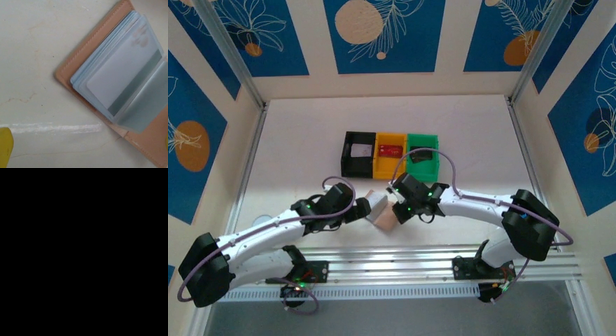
* **offset from gripper axis to the pale card near (118, 76):** Right 2.9 cm / up 0.5 cm
* **axial distance tip to the pale card near (118, 76):** 7.0 cm
